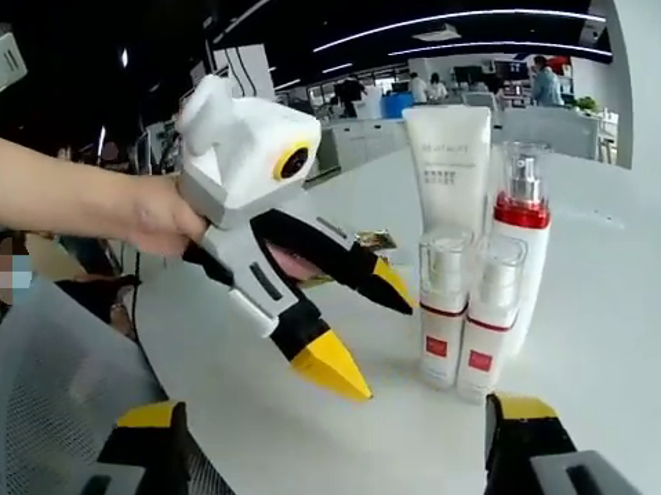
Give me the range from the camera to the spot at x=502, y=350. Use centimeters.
13.7 centimeters
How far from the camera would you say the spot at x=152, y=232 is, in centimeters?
16.9 centimeters
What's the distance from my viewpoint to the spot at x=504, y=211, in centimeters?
15.3 centimeters
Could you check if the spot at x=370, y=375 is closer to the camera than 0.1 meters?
No
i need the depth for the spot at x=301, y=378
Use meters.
0.229 meters
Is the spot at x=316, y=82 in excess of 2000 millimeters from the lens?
Yes
